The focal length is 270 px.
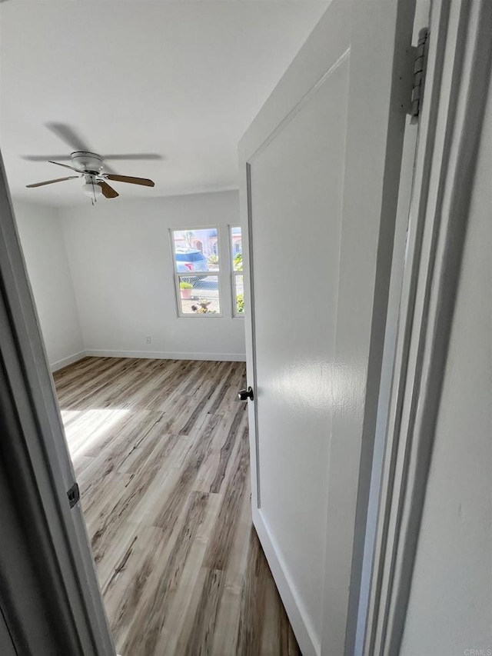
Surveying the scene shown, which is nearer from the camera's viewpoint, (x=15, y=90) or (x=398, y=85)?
(x=398, y=85)

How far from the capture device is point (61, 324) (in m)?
4.14

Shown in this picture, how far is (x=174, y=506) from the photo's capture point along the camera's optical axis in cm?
175

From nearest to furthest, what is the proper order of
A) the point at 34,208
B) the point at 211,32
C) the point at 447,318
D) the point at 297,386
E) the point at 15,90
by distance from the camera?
the point at 447,318 < the point at 297,386 < the point at 211,32 < the point at 15,90 < the point at 34,208

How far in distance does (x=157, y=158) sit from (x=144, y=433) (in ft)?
8.10

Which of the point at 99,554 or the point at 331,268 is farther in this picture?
the point at 99,554

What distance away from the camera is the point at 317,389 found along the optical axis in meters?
0.74

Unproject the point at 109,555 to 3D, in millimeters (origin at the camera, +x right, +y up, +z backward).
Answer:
(-748, -1247, -1475)

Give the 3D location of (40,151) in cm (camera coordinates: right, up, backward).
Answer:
(-156, 134, -204)

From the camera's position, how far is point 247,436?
2424mm

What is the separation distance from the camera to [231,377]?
11.9ft

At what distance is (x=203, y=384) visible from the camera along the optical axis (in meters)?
3.47

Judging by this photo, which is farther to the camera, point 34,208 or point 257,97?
point 34,208

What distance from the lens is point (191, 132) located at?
6.22ft

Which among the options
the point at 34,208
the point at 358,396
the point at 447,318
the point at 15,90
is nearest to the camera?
the point at 447,318

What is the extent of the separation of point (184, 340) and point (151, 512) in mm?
2751

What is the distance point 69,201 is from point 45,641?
174 inches

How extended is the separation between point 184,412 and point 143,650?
1797 millimetres

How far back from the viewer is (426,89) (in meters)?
0.39

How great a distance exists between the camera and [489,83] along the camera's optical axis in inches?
12.9

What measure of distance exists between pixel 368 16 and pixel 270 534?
5.70 ft

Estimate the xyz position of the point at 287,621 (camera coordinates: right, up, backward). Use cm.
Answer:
(18, -128, -117)

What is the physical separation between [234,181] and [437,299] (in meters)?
3.29
